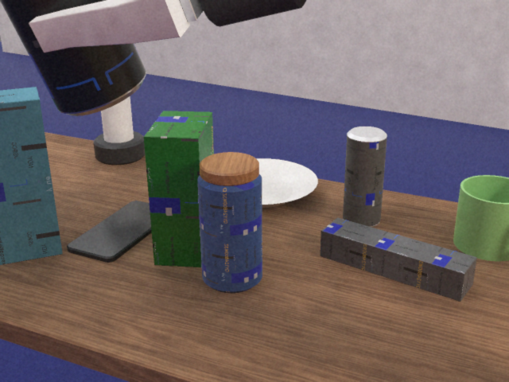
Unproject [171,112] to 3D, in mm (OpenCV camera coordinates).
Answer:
(-106, -100, 846)

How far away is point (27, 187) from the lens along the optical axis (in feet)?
2.676

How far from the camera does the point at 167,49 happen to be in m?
5.115

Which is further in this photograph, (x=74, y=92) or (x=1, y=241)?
(x=1, y=241)

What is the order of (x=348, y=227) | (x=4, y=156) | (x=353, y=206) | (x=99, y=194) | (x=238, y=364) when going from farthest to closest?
(x=99, y=194)
(x=353, y=206)
(x=348, y=227)
(x=4, y=156)
(x=238, y=364)

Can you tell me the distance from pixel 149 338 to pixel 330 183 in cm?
46.1

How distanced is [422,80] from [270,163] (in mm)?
3325

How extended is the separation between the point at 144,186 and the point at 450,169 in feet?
8.879

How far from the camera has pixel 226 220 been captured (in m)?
0.734

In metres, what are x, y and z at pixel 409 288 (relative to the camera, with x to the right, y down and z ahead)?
(0.184, 0.115, 0.786)

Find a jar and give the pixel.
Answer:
(231, 221)

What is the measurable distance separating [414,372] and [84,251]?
439 millimetres

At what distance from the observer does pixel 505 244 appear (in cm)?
83.1

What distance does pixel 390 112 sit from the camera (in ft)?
14.277

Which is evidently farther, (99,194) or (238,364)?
(99,194)

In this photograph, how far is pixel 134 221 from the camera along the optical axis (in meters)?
0.932

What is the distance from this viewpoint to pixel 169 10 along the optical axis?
0.346 m

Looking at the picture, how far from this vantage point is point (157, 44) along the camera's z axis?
16.892ft

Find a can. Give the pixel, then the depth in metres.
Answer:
(364, 175), 0.886 metres
